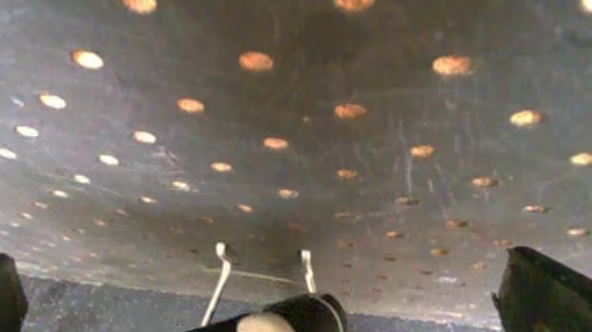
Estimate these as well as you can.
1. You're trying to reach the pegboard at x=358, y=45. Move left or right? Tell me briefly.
My answer: right.
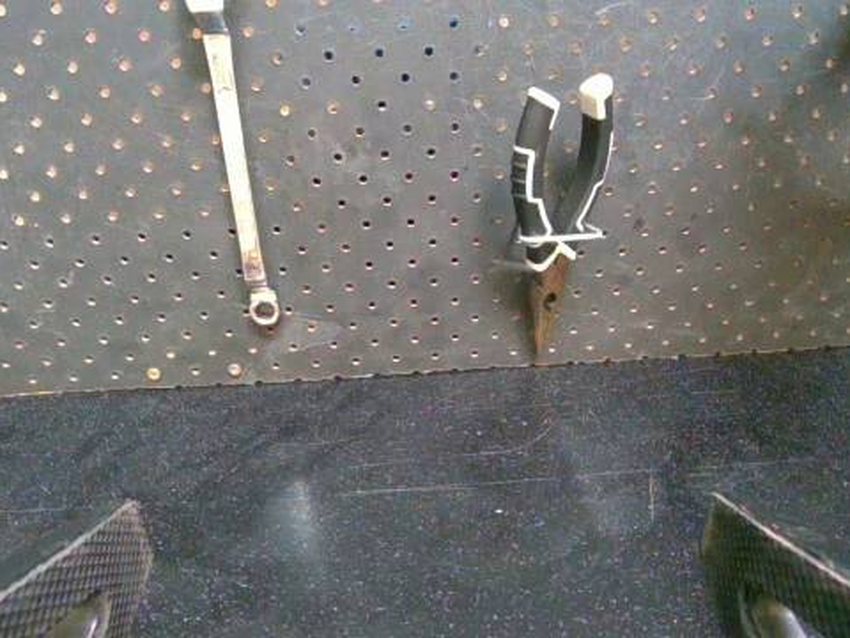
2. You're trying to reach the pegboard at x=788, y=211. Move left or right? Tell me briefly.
My answer: right.
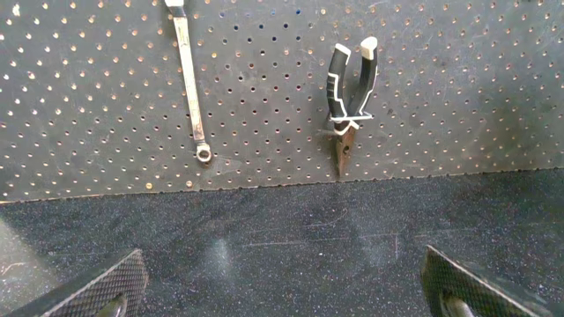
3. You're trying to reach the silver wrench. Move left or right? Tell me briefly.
My answer: left.
